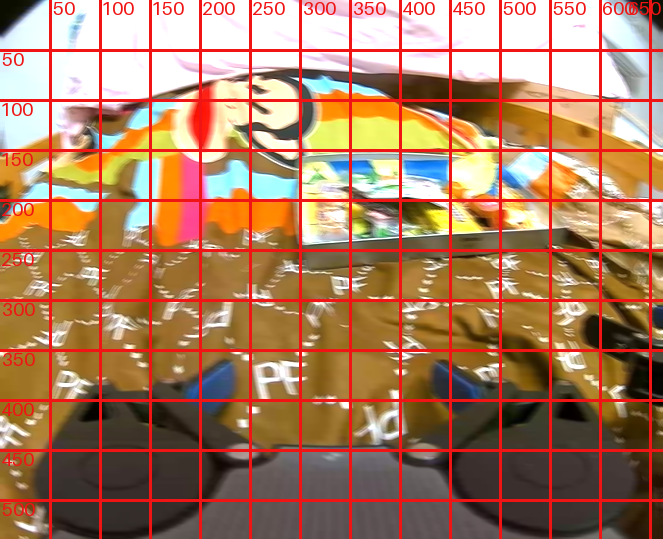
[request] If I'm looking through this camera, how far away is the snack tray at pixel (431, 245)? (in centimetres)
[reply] 31 centimeters.
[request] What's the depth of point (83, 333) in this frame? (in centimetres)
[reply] Roughly 19 centimeters from the viewpoint.
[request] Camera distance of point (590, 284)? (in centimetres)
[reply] 25 centimeters or so.
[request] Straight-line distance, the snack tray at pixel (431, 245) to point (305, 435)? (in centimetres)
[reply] Just about 24 centimeters.
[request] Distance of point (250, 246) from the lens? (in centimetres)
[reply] Approximately 33 centimeters.
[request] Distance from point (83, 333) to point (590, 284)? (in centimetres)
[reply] Approximately 50 centimeters.
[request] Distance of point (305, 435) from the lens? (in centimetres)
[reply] It's about 15 centimeters away.
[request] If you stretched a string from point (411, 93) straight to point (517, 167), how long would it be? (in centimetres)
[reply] Close to 47 centimeters.
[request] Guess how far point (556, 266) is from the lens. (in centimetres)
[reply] 30 centimeters or so.
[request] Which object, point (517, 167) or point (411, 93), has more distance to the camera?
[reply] Point (411, 93) sits farther back.
